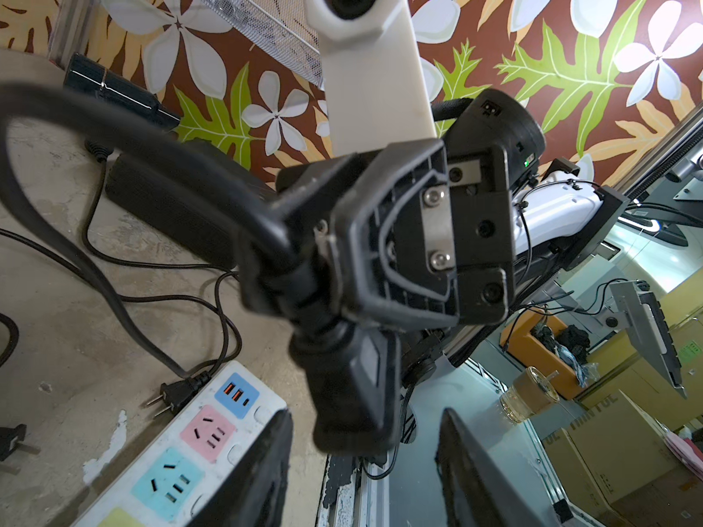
| shallower of the spot at pixel x=642, y=472 and the spot at pixel x=434, y=232 | spot at pixel x=434, y=232 |
| range to the spot at pixel x=98, y=427 (inches) | 9.6 |
| the spot at pixel x=222, y=66 camera range (inches) | 23.6 |
| the spot at pixel x=498, y=282/the spot at pixel x=336, y=463 farther from lens | spot at pixel x=336, y=463 |
| the spot at pixel x=432, y=228 distance from lens (inches) | 4.1 |
| line length the spot at pixel x=336, y=463 to the spot at pixel x=98, y=427 (inches) | 9.0 |
